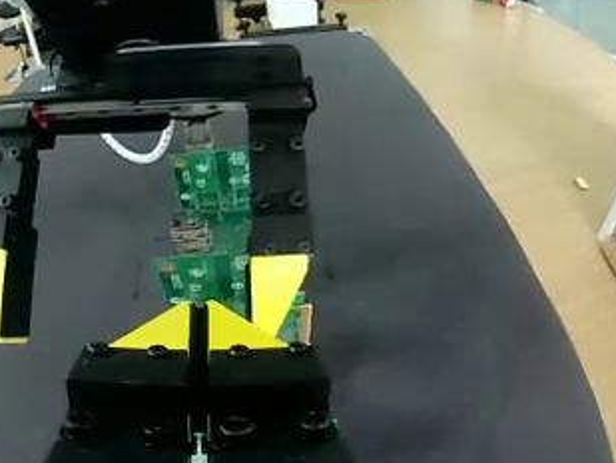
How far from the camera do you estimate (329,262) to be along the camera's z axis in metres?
0.360

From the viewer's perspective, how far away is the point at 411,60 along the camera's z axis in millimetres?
2290

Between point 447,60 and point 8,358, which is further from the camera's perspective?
point 447,60

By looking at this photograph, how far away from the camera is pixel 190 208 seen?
0.245 meters

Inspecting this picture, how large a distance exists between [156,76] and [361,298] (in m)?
0.241

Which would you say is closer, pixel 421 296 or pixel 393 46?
pixel 421 296

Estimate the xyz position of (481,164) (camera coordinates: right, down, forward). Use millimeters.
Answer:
(723, -240, 1619)

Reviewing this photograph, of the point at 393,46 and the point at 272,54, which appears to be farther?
the point at 393,46

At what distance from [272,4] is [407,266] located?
2200mm

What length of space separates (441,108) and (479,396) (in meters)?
1.865

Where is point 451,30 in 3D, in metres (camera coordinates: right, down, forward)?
(1.085, -1.341, 2.632)

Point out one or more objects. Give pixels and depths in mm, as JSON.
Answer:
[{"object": "boards", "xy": [206, 226], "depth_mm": 169}]

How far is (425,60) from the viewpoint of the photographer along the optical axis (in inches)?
89.53

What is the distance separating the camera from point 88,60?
14.0 centimetres

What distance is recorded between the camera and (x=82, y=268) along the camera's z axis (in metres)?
0.343

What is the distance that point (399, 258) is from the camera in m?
0.361

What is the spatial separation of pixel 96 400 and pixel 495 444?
0.887ft

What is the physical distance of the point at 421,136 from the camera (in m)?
0.487
